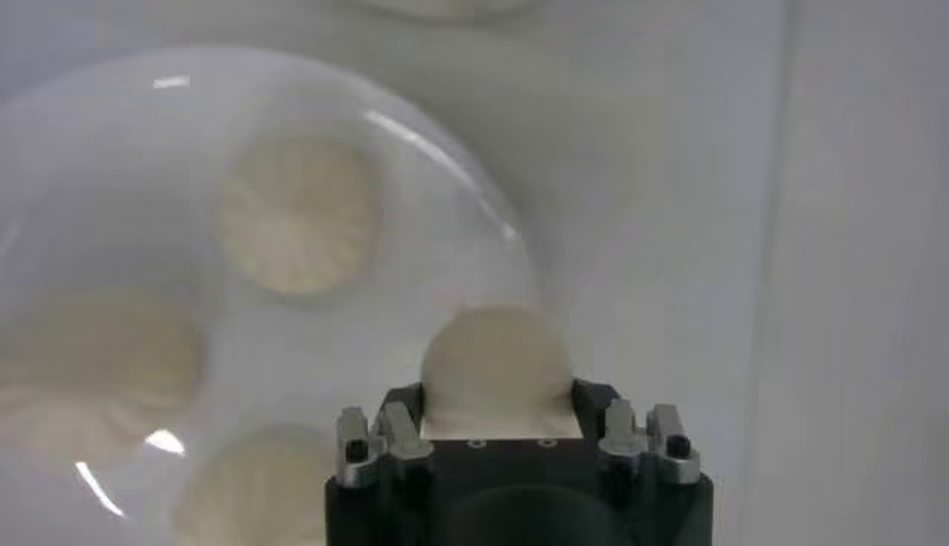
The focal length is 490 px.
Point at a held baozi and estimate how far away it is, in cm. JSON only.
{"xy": [497, 370], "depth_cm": 22.3}
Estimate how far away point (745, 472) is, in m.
0.386
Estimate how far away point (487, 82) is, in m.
0.306
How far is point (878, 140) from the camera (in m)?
0.425
